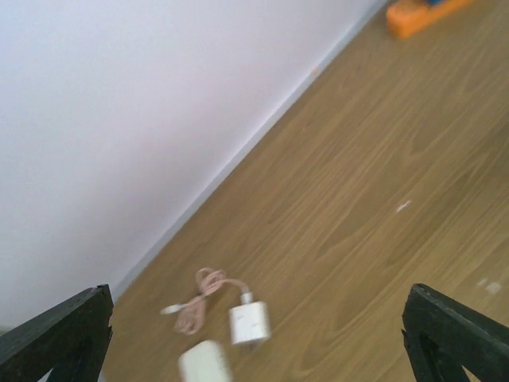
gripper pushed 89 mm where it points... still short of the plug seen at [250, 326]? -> Yes
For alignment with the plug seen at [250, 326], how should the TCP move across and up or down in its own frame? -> Left: 5 mm / down: 235 mm
